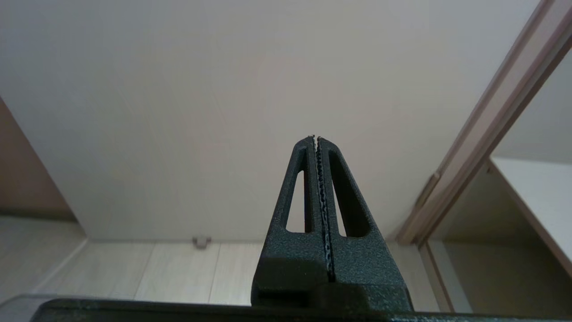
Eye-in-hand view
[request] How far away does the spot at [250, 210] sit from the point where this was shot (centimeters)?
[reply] It's roughly 76.7 cm from the lens.
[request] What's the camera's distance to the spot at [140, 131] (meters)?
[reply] Close to 0.584 m.
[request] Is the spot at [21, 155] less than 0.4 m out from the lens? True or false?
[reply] False
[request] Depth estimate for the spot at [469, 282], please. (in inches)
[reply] Its depth is about 31.2 in.
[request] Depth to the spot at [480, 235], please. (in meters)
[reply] The spot at [480, 235] sits about 0.845 m away.
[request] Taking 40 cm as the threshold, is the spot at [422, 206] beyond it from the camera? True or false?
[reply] True
